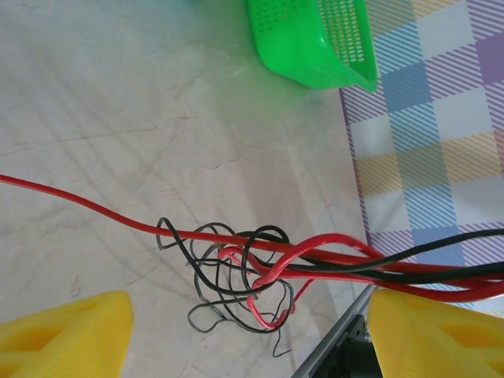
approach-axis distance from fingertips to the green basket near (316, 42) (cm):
29.2
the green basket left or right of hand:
right
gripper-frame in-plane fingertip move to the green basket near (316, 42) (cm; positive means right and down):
7.3, -7.0
